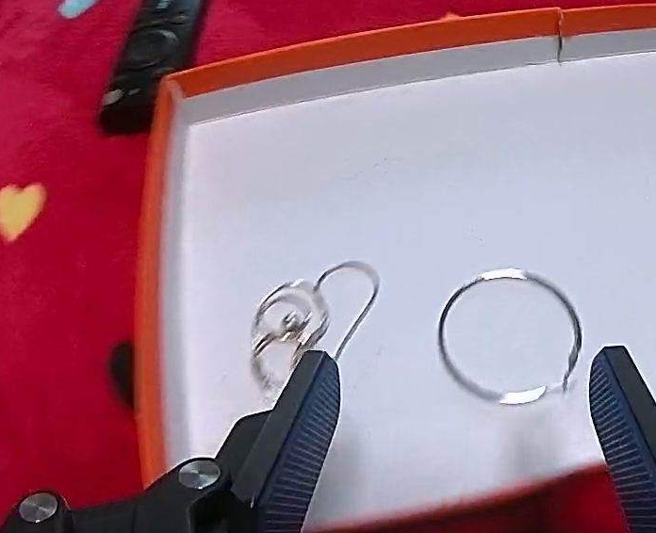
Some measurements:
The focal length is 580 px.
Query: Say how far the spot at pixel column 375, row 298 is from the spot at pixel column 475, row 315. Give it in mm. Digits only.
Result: 36
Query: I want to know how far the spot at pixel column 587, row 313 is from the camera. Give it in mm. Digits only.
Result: 189
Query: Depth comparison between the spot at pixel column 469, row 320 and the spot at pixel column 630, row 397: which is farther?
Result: spot at pixel column 469, row 320
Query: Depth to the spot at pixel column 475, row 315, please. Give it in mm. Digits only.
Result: 197
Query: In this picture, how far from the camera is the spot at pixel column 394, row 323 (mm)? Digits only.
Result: 201
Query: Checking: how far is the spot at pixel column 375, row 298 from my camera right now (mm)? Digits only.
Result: 207
